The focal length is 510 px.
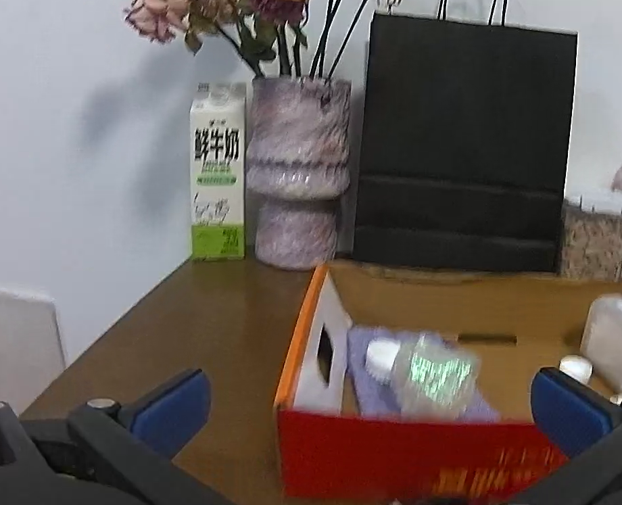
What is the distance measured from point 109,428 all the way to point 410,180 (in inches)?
21.55

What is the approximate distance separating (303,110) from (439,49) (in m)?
0.178

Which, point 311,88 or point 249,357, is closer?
point 249,357

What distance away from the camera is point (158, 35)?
488 mm

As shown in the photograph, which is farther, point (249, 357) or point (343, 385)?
point (249, 357)

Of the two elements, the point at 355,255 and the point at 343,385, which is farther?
the point at 355,255

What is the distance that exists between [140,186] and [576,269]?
2.184 feet

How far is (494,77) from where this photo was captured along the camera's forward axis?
54.5 centimetres

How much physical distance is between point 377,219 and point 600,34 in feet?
1.403

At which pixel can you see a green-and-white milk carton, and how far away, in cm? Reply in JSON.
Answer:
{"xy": [218, 181], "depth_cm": 65.5}

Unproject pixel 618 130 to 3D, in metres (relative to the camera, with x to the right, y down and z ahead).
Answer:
(0.446, -0.181, 0.625)

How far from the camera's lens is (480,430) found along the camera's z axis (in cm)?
23.9

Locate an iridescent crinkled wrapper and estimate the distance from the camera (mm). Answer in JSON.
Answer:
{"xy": [433, 377], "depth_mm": 318}

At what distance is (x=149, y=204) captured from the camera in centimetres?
79.4

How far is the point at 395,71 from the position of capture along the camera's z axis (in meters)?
0.568

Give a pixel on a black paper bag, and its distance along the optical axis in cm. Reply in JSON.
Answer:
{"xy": [467, 147], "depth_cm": 57.4}

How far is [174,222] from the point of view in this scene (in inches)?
31.31

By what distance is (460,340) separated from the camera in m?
0.468

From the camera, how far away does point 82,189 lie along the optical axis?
812 millimetres

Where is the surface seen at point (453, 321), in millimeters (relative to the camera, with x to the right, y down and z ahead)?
(135, 66, 467)
